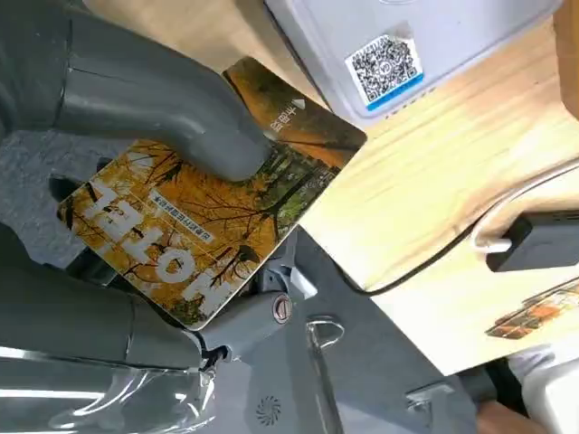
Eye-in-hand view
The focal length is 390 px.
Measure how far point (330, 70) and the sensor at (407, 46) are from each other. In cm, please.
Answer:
2.7 cm
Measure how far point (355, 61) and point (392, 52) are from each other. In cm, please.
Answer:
1.3 cm
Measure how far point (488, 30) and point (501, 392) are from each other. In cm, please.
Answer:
85.3 cm
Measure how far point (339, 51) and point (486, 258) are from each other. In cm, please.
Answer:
22.4 cm
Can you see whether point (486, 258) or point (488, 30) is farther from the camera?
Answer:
point (486, 258)
